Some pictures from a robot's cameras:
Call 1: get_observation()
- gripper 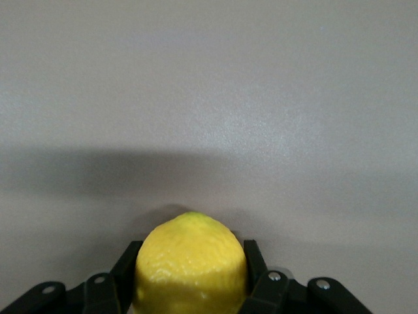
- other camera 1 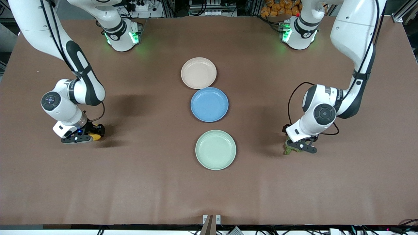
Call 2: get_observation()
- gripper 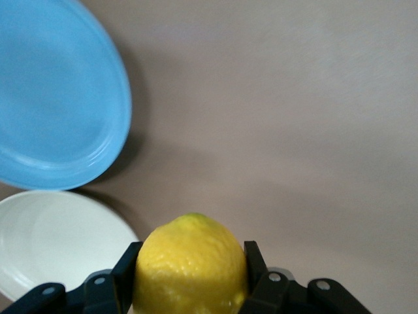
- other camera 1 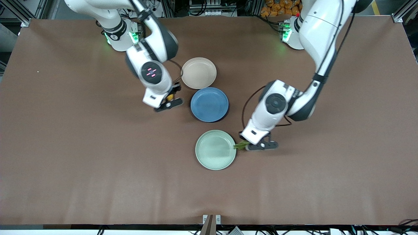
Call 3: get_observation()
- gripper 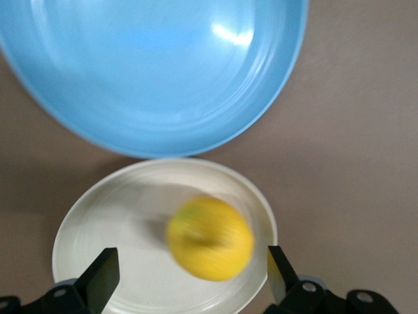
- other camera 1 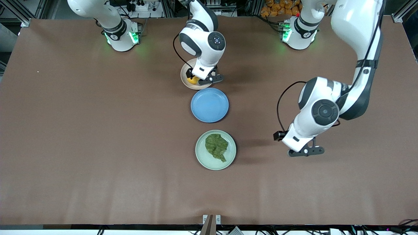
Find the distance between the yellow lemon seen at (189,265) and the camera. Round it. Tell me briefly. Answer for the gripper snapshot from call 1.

Estimated at 5in.

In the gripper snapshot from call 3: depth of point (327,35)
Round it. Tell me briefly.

Roughly 8in from the viewpoint.

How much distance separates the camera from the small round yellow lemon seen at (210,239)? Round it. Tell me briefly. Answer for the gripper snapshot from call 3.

The depth is 8in.

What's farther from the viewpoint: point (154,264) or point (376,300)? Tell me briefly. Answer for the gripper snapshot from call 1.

It's point (376,300).

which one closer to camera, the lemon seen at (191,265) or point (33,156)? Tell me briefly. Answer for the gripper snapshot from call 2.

The lemon seen at (191,265) is closer to the camera.

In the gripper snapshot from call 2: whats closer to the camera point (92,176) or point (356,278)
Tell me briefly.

Point (92,176) is the nearer one.

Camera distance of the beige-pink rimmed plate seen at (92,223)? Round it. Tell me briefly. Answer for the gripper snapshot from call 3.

About 9in.

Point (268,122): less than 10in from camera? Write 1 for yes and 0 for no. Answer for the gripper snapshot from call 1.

1

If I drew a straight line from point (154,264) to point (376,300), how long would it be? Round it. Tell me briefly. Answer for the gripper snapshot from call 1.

Around 6in, point to point.

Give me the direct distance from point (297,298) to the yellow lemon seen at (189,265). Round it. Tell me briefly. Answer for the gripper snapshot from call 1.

Best guess: 2in.

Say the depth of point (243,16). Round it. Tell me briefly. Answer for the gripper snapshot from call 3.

8in.

